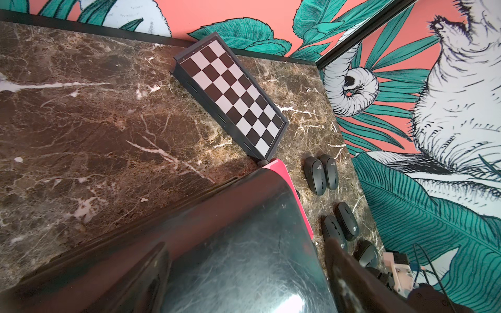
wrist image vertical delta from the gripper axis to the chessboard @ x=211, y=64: 76 mm up
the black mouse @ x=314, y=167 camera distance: 442 mm
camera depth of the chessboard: 337 mm
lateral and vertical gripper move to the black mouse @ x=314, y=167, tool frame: 172 mm to the right; 145 mm down
